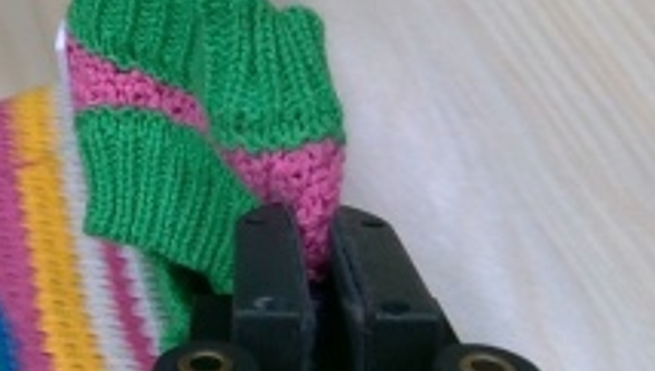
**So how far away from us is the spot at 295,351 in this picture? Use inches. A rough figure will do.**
3

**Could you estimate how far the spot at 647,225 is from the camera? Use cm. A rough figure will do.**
21

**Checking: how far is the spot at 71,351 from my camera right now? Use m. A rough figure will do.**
0.18

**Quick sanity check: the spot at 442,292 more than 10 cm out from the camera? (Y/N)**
Y

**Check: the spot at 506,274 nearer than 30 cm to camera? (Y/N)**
Y

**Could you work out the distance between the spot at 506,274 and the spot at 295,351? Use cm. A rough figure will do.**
14

